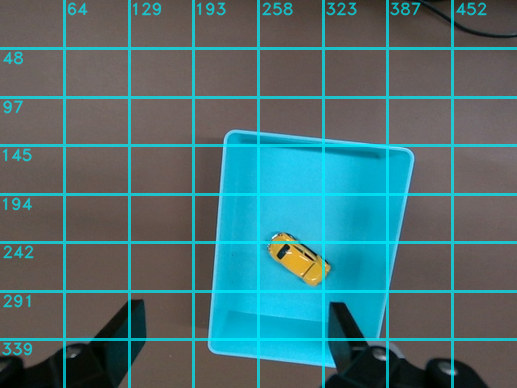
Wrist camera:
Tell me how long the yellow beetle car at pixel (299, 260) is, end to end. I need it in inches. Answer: around 4.1 in
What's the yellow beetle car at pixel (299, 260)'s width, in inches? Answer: 1.8 in, roughly.
